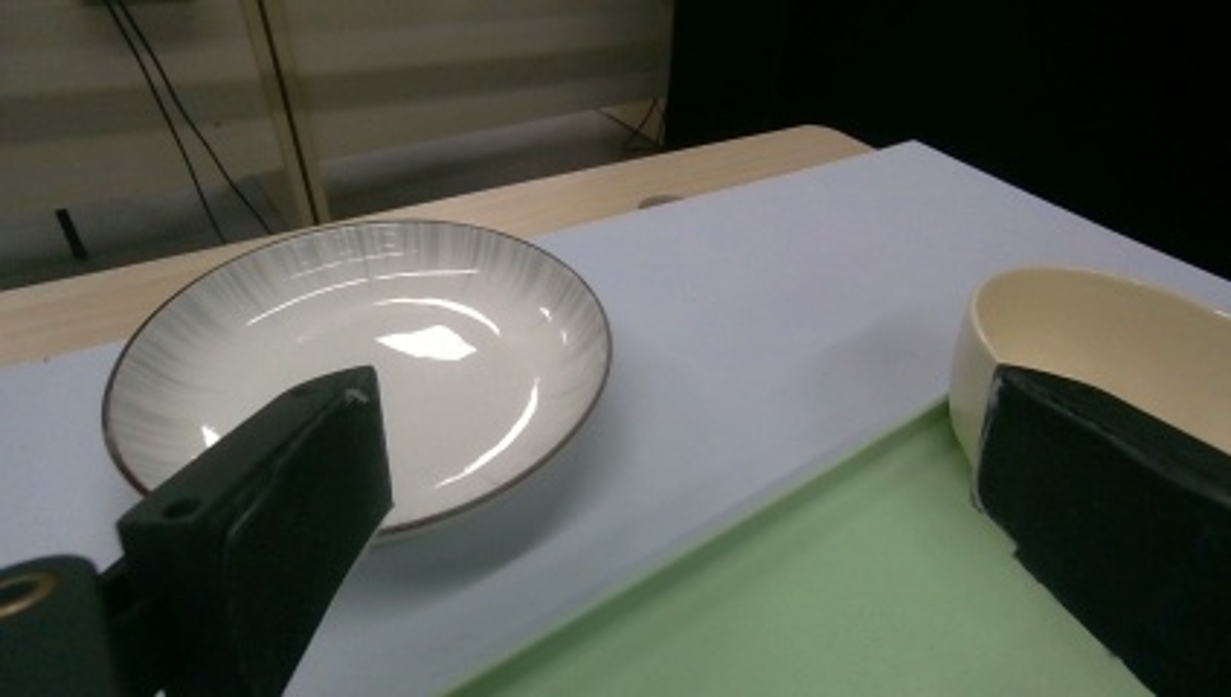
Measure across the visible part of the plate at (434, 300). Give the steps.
Real size: about 17.7 cm
Opposite edges: (140, 328), (592, 409)
Size in pixels = sqrt((592 - 140)^2 + (409 - 328)^2) = 459 px
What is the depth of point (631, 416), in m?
0.268
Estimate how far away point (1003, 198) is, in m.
0.459
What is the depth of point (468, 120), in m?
1.484
